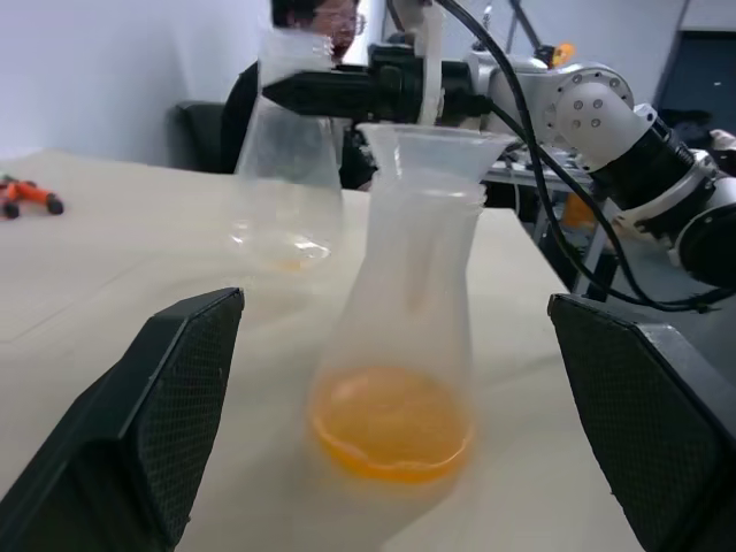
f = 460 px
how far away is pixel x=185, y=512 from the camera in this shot Looks like 70 millimetres.
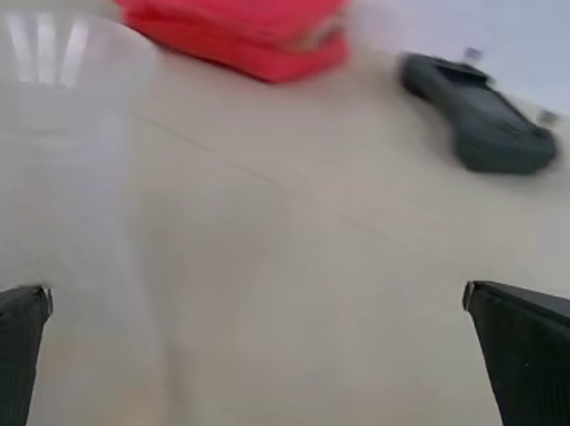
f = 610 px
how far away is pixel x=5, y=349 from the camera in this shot Looks like 78 millimetres.
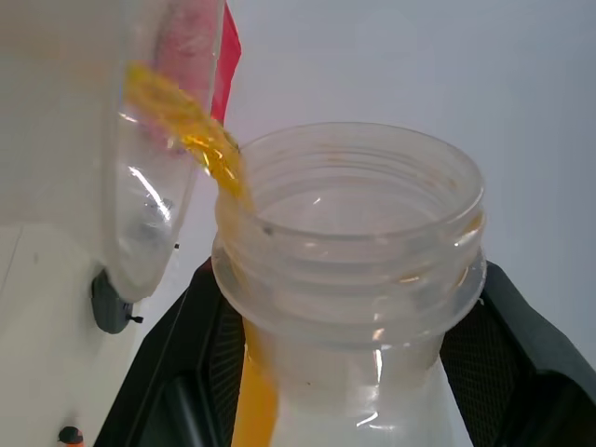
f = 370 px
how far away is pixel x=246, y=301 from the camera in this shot Looks like 68 millimetres.
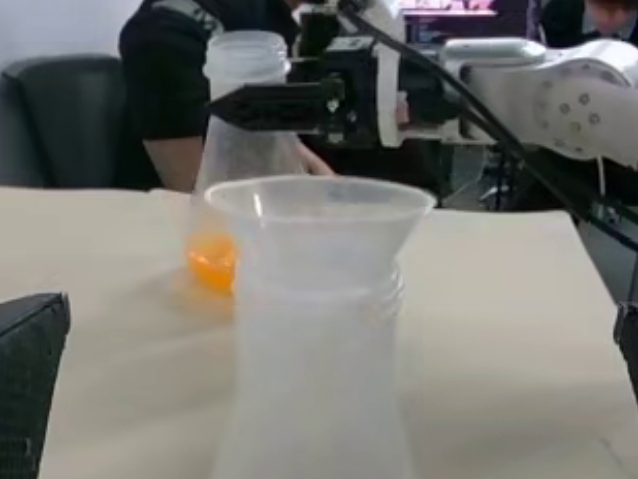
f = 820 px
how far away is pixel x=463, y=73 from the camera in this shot Looks like 441 millimetres.
